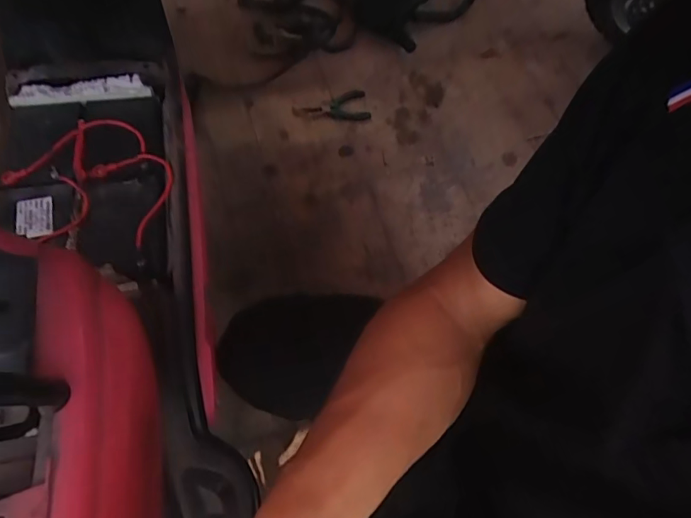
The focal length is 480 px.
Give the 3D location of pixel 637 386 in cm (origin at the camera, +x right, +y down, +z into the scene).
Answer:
(13.4, 5.9, 22.3)

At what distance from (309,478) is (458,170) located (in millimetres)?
875

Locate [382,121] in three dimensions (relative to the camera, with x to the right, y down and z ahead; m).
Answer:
(0.083, -0.312, 1.095)

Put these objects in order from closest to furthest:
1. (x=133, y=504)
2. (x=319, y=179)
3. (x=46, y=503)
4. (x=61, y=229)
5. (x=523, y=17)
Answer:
(x=46, y=503) < (x=133, y=504) < (x=61, y=229) < (x=319, y=179) < (x=523, y=17)

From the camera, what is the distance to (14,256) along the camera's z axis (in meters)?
0.35

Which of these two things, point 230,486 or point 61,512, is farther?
point 230,486

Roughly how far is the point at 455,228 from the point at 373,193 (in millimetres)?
184

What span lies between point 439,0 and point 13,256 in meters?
1.14

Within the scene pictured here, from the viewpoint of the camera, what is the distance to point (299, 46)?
1130 mm

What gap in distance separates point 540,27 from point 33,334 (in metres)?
1.32

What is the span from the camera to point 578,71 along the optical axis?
3.774 ft

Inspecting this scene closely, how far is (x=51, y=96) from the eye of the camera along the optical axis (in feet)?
2.17

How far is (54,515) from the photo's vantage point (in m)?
0.28

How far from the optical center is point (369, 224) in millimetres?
961

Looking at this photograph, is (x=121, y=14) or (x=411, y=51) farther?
(x=411, y=51)

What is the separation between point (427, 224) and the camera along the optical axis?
3.209 ft

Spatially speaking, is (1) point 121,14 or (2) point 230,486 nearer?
(2) point 230,486

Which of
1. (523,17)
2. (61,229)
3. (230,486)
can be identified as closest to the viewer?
(230,486)

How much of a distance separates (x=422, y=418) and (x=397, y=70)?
3.261 ft

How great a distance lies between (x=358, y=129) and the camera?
1.07 meters

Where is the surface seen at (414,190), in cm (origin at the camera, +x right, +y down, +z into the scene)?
(14.4, -14.3, 101.2)

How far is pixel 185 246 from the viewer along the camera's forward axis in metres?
0.59

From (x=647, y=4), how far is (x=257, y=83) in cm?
85.7
